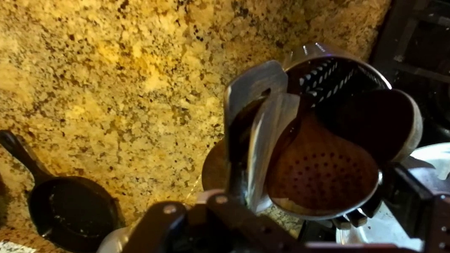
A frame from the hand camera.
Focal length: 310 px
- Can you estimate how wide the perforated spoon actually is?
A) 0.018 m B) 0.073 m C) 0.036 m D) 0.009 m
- B)
